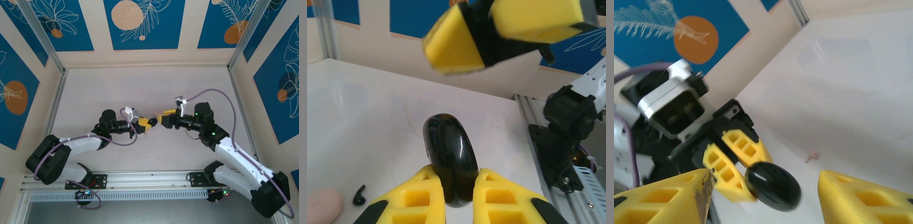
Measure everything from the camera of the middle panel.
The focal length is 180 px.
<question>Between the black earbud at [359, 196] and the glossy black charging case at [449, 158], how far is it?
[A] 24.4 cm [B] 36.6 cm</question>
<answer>A</answer>
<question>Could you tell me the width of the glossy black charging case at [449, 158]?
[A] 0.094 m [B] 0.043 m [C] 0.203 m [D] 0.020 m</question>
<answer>D</answer>
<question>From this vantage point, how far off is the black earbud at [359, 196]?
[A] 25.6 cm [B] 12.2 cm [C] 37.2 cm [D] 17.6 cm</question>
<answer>A</answer>
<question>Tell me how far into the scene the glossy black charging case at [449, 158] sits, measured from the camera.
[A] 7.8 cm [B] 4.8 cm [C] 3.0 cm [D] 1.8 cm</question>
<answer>A</answer>
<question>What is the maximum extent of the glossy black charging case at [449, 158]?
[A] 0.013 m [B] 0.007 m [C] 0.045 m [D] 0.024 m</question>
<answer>C</answer>
